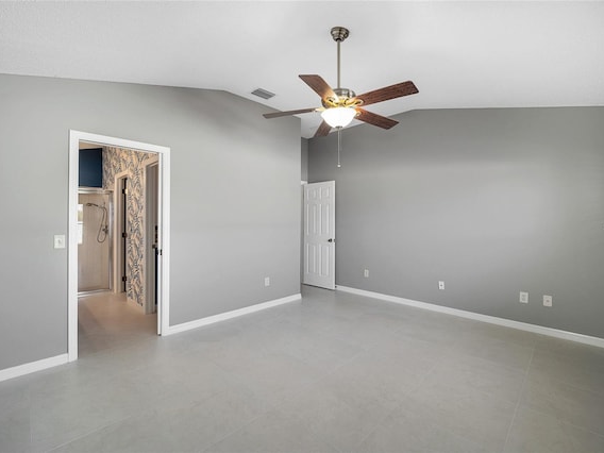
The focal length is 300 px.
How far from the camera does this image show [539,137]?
138 inches

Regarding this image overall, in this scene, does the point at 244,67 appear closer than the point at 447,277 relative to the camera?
Yes

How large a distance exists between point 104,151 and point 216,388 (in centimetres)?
521

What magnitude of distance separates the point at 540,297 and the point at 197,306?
13.2 feet

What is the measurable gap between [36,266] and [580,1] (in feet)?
14.0

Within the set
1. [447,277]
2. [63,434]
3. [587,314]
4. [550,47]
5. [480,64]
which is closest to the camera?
[63,434]

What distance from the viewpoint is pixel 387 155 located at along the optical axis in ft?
15.8

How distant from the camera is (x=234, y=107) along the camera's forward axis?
3.94m

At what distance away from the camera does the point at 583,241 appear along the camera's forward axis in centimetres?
328

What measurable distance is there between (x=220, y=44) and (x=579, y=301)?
4.44m

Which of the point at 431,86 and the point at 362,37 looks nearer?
the point at 362,37

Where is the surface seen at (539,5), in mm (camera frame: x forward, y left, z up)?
(1867, -1452, 1349)

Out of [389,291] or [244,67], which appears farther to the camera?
[389,291]

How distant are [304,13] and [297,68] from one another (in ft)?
2.90

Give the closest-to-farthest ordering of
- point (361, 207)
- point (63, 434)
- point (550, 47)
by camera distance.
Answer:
point (63, 434) < point (550, 47) < point (361, 207)

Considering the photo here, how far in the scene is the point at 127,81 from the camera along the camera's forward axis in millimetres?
3015

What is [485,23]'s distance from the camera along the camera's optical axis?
212 cm

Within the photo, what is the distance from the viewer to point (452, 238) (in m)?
4.19

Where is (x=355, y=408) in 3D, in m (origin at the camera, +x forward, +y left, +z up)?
(2.08, -0.37, -1.25)

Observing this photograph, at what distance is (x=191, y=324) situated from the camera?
3.55 meters

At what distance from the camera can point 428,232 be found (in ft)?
14.5

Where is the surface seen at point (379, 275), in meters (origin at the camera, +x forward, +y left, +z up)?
(4.93, -1.25, -0.80)

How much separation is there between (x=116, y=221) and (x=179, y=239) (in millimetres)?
2501
